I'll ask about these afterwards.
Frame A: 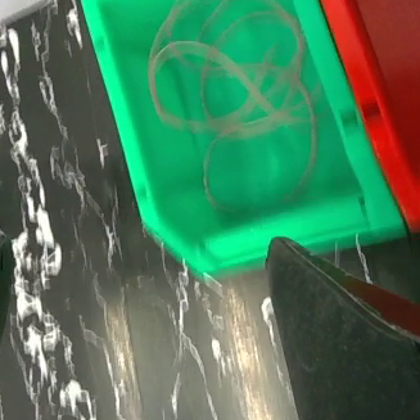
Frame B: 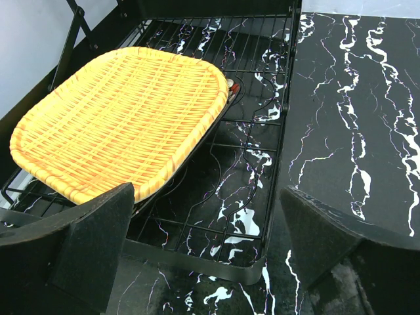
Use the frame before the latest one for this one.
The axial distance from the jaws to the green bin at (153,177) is 0.099 m.
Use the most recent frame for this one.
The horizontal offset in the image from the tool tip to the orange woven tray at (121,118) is 0.095 m left.
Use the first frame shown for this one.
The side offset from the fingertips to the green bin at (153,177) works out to 0.007 m right.
